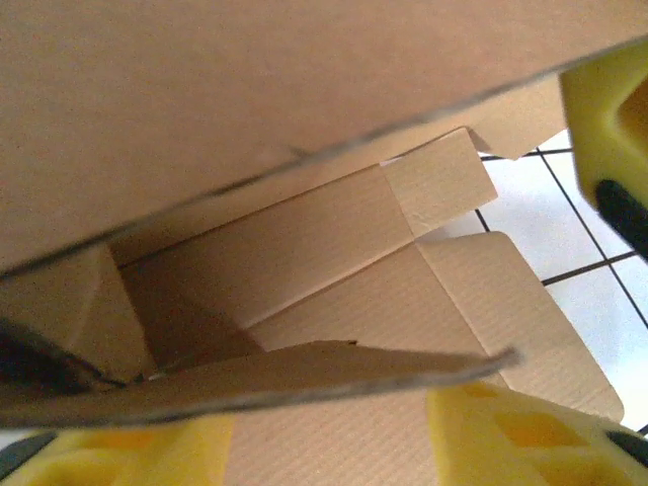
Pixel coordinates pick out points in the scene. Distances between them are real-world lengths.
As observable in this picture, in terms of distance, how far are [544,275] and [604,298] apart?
0.175 ft

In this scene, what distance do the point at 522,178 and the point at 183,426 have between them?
30.9 centimetres

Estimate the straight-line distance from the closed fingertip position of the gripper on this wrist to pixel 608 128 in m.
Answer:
0.075

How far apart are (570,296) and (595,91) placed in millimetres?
250

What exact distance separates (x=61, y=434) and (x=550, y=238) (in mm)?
305

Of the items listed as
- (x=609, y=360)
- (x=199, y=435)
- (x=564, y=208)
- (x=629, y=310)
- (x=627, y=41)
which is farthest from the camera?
(x=564, y=208)

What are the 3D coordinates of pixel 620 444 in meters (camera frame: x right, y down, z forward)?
(0.045, 0.030, 0.060)

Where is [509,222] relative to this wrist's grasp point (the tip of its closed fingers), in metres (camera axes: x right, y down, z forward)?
(0.130, -0.050, 0.185)

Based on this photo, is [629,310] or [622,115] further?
[629,310]

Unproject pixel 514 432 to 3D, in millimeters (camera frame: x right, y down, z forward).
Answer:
(34, 33, 69)

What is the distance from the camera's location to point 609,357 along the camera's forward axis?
10.04 inches

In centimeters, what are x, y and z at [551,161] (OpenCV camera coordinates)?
(19.0, -6.9, 32.9)

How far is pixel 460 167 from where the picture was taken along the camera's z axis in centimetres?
21.8

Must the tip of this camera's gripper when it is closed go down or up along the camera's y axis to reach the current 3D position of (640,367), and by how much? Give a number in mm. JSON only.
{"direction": "down", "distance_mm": 46}

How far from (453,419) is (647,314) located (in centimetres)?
29.4

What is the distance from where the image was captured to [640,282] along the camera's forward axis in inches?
11.78

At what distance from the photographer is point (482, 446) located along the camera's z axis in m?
0.066

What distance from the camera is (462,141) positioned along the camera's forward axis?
0.734 feet

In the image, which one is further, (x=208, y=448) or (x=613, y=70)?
(x=208, y=448)

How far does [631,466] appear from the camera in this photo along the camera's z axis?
56 mm

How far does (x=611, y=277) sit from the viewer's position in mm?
290

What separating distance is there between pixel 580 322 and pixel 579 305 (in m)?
0.013

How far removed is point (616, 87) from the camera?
0.057m

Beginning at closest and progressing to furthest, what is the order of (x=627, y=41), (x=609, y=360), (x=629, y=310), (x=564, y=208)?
(x=627, y=41), (x=609, y=360), (x=629, y=310), (x=564, y=208)

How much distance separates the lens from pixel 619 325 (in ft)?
0.890

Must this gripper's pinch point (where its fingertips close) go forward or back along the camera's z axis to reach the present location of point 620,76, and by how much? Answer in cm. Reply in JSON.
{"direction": "back", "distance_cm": 3.8}

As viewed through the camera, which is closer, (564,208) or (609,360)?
(609,360)
